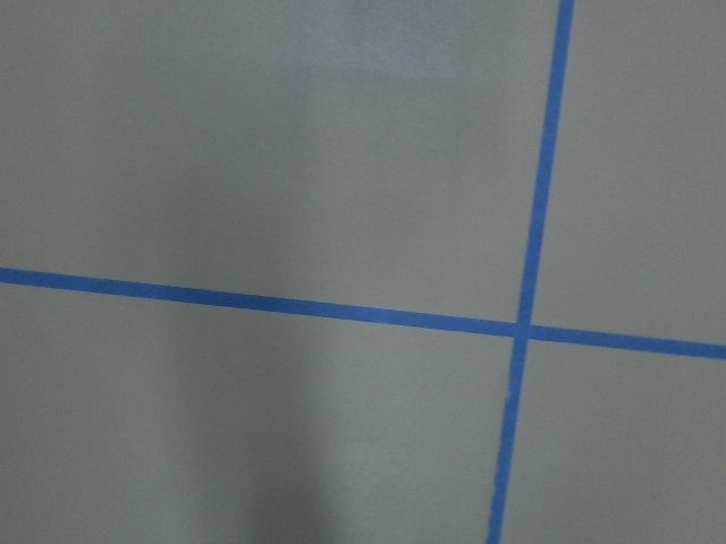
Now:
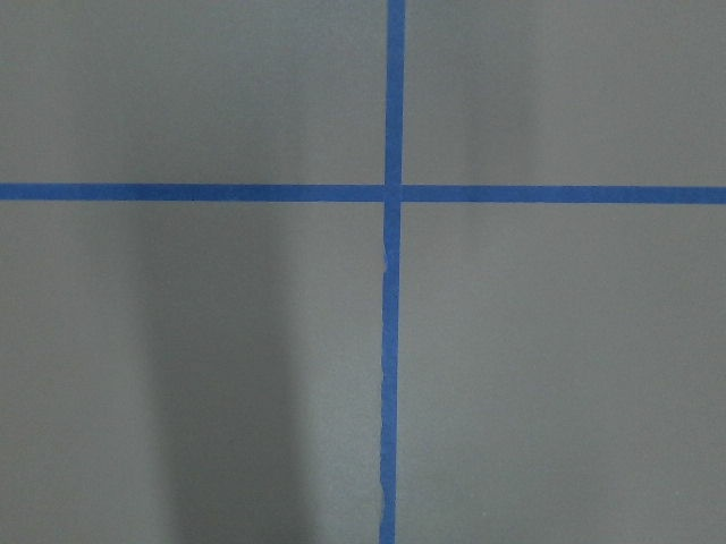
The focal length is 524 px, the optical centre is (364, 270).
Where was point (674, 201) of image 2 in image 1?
out of view
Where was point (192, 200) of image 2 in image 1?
[346, 318]
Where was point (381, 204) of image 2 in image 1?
[510, 338]
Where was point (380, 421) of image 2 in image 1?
[487, 529]
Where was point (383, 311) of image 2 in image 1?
[501, 431]
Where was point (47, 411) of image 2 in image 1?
[185, 495]
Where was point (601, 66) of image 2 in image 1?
[705, 242]
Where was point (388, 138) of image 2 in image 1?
[522, 283]
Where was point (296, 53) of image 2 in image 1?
[452, 204]
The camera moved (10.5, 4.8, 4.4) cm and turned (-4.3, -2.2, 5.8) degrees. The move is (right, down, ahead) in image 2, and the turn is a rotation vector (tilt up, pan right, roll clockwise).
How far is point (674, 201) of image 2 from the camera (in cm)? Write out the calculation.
Same point in image 1: out of view, so can't triangulate
Estimated depth ≈ 30.8 cm
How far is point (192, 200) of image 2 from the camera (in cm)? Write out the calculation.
Same point in image 1: (346, 318)
Lens distortion: small
Without the rotation = (346, 318) rotated by (4.3, 2.2, -5.8) degrees = (369, 279)
Disparity in x = 369 - 192 = 177 px
Pixels from centre = 369 - 364 = 5 px
Depth = (focal length × move right - pixels from centre × move ahead) / disparity = (524 × 10.5 - 5 × 4.4) / 177 = (5502 - 22) / 177 = 5480 / 177 = 31.0 cm
